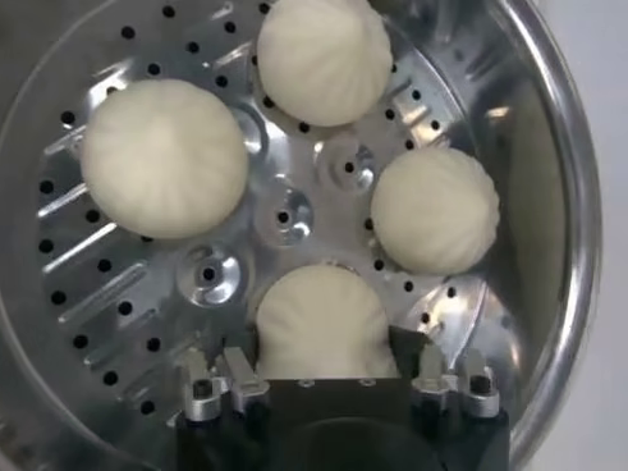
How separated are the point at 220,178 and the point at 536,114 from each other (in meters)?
0.177

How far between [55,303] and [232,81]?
144 mm

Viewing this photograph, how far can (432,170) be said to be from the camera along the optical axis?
22.4cm

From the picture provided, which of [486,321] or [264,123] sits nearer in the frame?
[264,123]

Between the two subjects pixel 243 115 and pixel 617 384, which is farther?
pixel 617 384

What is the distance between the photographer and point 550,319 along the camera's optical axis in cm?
20.8

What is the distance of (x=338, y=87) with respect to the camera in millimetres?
206

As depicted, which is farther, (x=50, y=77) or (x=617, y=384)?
(x=617, y=384)

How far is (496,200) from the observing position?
8.93 inches

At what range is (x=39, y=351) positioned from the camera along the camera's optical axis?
18.6cm

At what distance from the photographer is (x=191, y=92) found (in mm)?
189

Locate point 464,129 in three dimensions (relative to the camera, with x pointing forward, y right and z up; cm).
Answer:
(26.7, 9.5, 6.6)

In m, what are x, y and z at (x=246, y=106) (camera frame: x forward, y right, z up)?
(0.232, -0.037, 0.071)

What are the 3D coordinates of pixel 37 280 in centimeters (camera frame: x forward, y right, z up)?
(19.2, -12.9, -2.1)

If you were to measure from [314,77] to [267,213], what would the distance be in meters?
0.074

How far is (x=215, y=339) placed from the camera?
0.217 meters

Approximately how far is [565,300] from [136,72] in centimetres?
24.4

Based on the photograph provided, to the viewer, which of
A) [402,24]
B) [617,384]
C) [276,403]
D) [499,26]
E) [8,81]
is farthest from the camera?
[617,384]

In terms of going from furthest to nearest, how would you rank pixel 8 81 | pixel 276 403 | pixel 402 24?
pixel 402 24 > pixel 8 81 > pixel 276 403

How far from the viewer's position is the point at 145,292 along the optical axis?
8.21 inches

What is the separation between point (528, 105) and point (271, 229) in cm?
16.0

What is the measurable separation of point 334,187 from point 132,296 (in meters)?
0.123

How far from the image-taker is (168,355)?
0.686 ft
